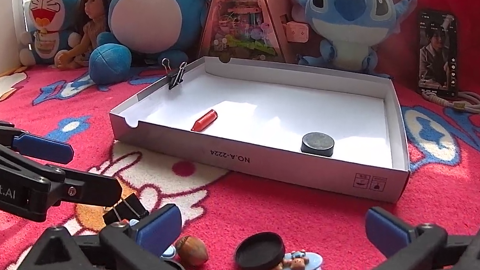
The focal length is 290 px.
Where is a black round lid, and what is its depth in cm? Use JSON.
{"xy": [260, 252], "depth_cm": 17.9}
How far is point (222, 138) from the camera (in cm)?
24.6
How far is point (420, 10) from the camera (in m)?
0.457
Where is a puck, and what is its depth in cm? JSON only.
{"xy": [319, 144], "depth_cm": 28.7}
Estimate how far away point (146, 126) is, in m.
0.266
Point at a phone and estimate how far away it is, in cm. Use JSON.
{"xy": [437, 26], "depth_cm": 44.6}
